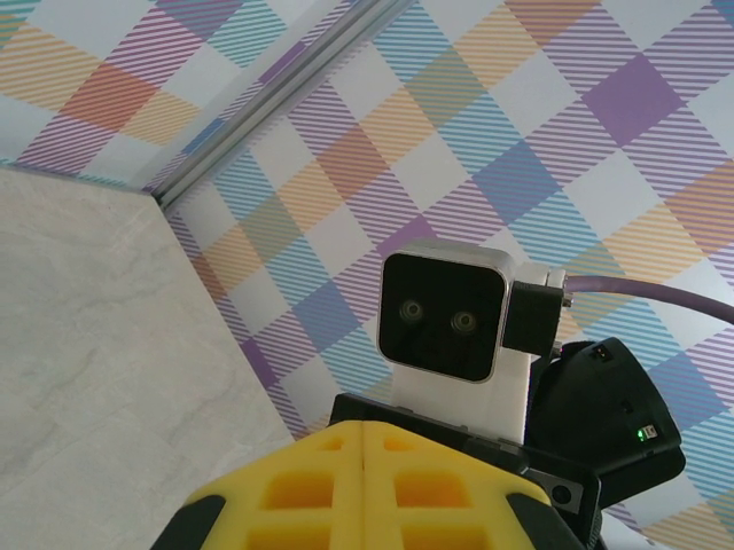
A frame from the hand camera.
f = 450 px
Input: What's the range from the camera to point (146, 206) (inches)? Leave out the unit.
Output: 28.1
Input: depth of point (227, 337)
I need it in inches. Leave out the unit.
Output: 27.1
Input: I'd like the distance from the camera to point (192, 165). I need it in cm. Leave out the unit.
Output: 76.5
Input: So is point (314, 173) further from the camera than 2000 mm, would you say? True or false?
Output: False
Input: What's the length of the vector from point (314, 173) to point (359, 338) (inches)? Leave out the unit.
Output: 10.9
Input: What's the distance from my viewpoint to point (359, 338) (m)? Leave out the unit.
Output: 0.718
